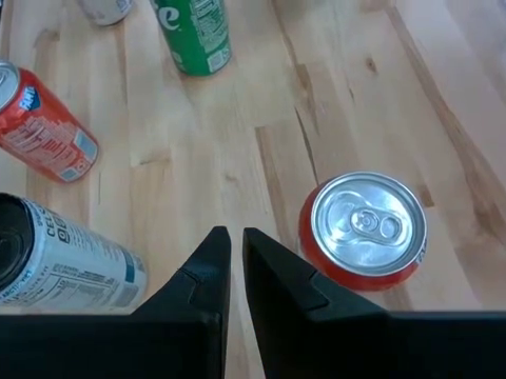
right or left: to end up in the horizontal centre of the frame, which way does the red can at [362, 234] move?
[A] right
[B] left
B

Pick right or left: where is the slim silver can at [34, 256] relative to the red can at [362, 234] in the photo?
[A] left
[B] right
A

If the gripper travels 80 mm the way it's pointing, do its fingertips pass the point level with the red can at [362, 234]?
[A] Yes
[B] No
A

